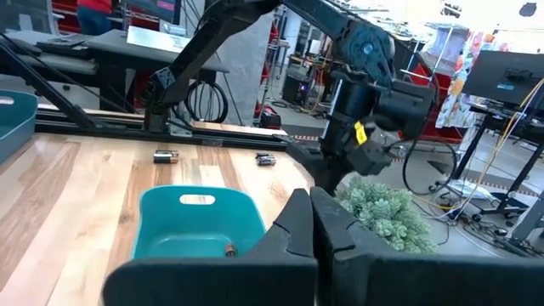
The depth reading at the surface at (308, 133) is twelve feet.
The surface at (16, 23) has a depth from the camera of nine feet.
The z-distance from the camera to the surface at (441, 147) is fourteen feet.
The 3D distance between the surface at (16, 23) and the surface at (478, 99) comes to fifteen feet.
